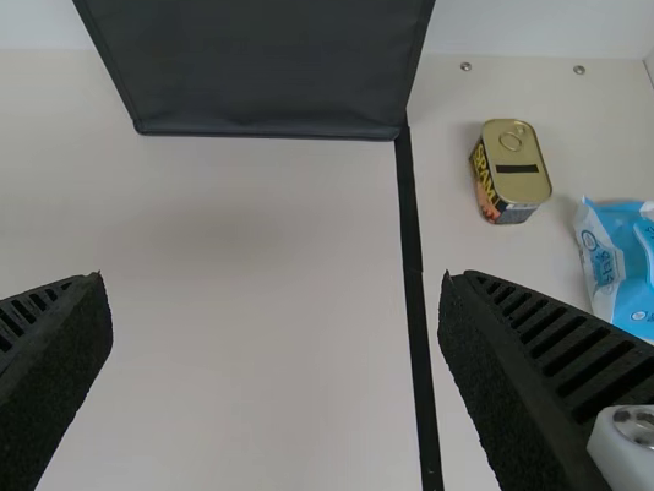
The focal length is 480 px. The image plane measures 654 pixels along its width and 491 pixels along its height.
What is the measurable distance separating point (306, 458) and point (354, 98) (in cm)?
34.6

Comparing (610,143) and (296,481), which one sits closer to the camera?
(296,481)

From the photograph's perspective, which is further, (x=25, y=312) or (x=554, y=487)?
(x=25, y=312)

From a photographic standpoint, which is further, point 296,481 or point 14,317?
point 296,481

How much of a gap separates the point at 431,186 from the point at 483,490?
294mm

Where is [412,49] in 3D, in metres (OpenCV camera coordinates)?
(0.077, -0.178, 0.443)

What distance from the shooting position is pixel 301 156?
0.532 meters

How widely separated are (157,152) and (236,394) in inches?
11.03

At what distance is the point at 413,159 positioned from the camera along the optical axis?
537 mm

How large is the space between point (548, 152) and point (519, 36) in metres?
0.156

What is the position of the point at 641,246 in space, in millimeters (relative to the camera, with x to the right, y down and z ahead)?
(274, 1, 426)

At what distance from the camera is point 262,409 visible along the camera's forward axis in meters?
0.413

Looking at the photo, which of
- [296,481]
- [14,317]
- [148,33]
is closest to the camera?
[14,317]

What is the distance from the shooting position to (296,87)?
0.482 meters

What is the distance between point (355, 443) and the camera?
0.404 m

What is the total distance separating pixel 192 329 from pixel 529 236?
349 mm

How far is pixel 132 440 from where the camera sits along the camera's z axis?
39.6cm

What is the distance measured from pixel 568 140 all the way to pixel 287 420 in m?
0.439

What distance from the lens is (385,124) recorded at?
53.0 cm

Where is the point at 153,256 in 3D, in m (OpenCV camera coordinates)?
(-0.172, 0.011, 0.471)

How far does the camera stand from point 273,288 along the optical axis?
0.462 metres

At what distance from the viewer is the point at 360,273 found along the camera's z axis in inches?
18.64

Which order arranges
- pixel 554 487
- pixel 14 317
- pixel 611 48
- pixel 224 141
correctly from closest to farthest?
pixel 554 487, pixel 14 317, pixel 224 141, pixel 611 48
